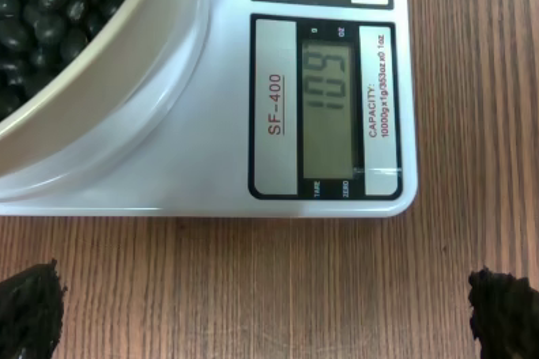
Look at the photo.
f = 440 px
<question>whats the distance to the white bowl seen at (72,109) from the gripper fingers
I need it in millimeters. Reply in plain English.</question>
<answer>The gap between the jaw tips and the white bowl is about 55 mm.</answer>
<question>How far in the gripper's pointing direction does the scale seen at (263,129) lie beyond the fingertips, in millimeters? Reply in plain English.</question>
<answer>The fingertips would draw even with the scale after a forward move of 71 mm.</answer>
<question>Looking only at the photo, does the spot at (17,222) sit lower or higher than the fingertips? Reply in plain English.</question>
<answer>In the photo, the spot at (17,222) appears higher than the fingertips.</answer>
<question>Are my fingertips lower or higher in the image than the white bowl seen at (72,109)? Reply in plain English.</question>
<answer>In the image, the fingertips appear lower than the white bowl seen at (72,109).</answer>
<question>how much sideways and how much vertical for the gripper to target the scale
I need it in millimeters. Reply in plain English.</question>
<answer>The end effector points straight at the scale after shifting 4 mm to the left and 5 mm up.</answer>
